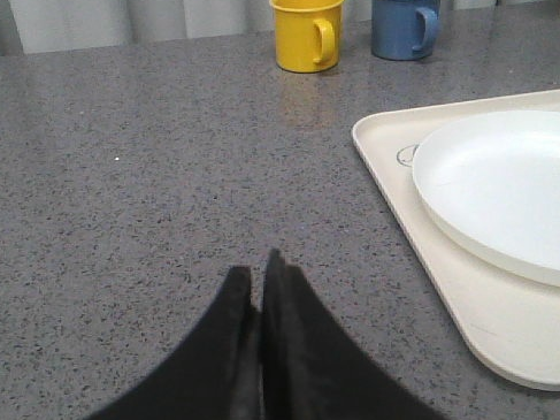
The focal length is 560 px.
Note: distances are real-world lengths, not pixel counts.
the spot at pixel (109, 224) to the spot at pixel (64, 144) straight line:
13 cm
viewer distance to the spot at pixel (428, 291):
32 cm
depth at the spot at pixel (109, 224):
38 cm
